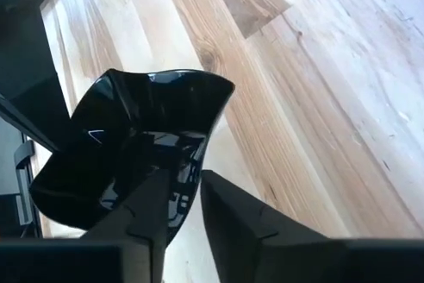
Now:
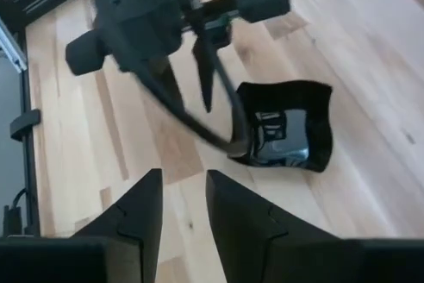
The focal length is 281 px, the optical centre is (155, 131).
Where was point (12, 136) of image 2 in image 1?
[17, 167]
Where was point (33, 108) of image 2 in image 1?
[28, 138]
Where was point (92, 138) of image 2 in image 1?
hidden
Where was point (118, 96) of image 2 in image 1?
hidden
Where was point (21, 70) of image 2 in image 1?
hidden
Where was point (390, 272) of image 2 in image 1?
on the gripper
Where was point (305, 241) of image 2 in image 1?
on the gripper
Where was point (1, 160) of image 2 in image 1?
hidden
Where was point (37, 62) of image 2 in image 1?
hidden
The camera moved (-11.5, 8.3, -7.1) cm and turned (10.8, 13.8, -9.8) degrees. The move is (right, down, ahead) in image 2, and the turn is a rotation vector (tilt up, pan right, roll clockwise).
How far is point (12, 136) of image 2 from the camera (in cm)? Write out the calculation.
In image 1: (17, 167)
Lens distortion: small
Without the rotation = (17, 167) rotated by (-10.8, -13.8, 9.8) degrees = (-99, 198)
Parallax in x = -99 − 12 = -111 px
Pixels from centre = -99 − 155 = -254 px
Depth = (focal length × move right − pixels from centre × move ahead) / parallax = (281 × (-11.5) − (-254) × (-7.1)) / (-111) = (-3231.5 − 1803.4) / (-111) = -5034.9 / (-111) = 45.4 cm
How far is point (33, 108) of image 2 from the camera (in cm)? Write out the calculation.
In image 1: (28, 138)
Lens distortion: small
Without the rotation = (28, 138) rotated by (-10.8, -13.8, 9.8) degrees = (-73, 165)
Parallax in x = -73 − 33 = -106 px
Pixels from centre = -73 − 155 = -228 px
Depth = (focal length × move right − pixels from centre × move ahead) / parallax = (281 × (-11.5) − (-228) × (-7.1)) / (-106) = (-3231.5 − 1618.8) / (-106) = -4850.3 / (-106) = 45.8 cm
